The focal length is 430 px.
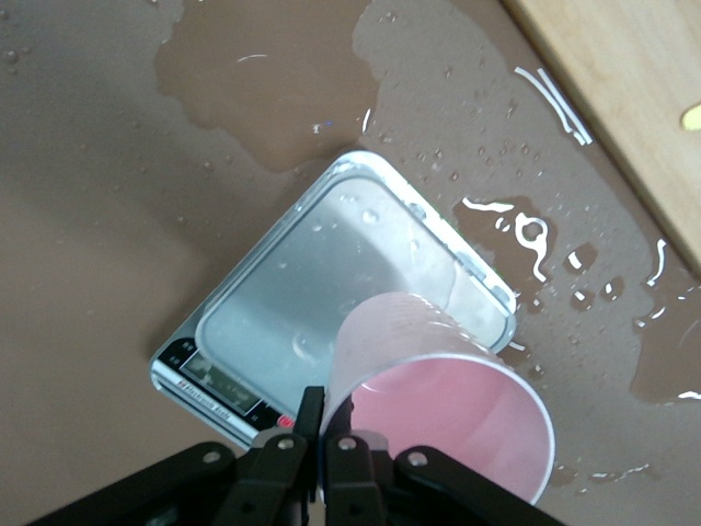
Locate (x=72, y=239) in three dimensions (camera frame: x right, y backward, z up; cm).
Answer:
(-17.3, -25.9, 1.7)

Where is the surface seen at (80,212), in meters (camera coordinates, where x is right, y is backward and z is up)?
(-0.165, -0.253, 0.033)

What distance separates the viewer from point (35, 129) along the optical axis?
237 mm

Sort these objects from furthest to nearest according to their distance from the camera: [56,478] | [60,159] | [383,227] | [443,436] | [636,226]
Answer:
1. [56,478]
2. [636,226]
3. [60,159]
4. [383,227]
5. [443,436]

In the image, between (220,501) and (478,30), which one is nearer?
(220,501)

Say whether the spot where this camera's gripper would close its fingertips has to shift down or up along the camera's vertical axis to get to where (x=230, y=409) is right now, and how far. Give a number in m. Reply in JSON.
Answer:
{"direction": "down", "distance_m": 0.032}

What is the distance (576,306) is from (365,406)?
6.74 inches

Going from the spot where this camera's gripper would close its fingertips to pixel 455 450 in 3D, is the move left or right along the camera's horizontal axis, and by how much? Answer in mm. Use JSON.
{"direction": "right", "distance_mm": 52}

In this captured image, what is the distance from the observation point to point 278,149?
0.245 meters

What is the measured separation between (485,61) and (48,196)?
0.866ft

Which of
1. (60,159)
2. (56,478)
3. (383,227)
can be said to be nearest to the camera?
(383,227)

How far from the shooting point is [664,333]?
0.971 feet

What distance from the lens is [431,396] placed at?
20.5 cm

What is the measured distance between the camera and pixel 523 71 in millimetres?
234

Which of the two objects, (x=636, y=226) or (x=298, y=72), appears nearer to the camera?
(x=298, y=72)

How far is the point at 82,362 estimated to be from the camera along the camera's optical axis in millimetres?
289

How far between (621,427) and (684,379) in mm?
57

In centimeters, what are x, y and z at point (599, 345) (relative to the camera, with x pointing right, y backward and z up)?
(17.3, -29.7, -5.5)

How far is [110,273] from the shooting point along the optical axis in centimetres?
26.7

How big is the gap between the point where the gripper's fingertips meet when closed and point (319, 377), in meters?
0.089

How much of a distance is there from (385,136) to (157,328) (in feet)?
0.631

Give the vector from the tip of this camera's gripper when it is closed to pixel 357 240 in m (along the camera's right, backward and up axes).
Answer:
(0.012, -0.060, 0.077)

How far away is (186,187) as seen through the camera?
0.251 m

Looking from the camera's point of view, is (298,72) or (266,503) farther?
(298,72)

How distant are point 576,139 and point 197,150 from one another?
0.221 meters

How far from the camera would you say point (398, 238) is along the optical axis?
0.225 m

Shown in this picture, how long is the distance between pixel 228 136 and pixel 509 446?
20.9 cm
